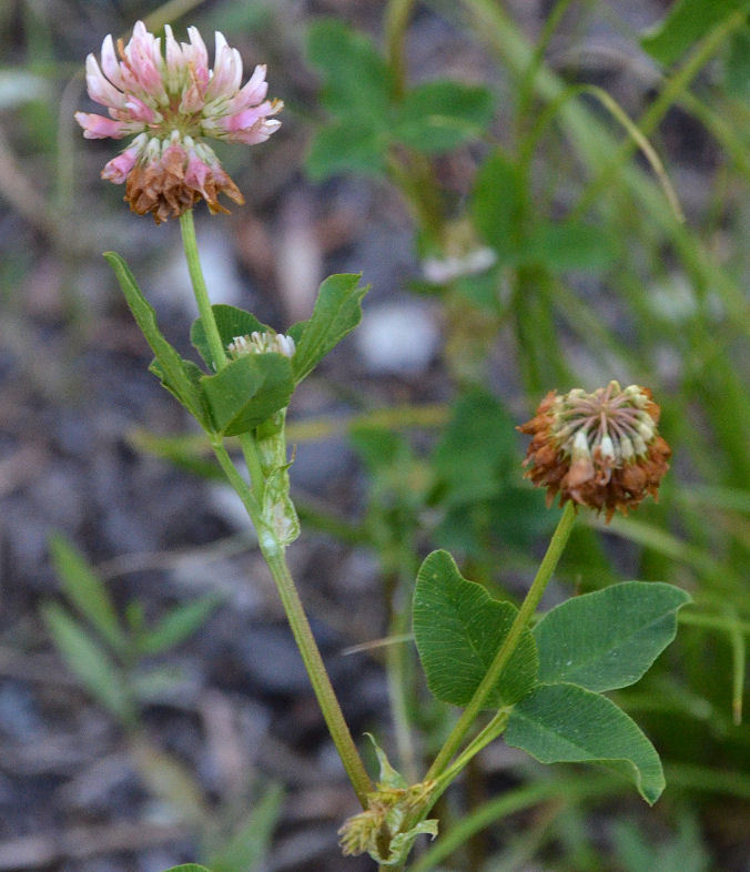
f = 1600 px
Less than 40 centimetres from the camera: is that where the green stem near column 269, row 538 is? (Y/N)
Y
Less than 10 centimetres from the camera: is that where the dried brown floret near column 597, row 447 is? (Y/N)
N
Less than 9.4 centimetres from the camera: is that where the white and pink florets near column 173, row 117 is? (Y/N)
N
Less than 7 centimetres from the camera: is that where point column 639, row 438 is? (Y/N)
N
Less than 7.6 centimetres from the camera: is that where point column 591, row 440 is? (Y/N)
N
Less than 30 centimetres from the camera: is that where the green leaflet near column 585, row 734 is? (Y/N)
Y
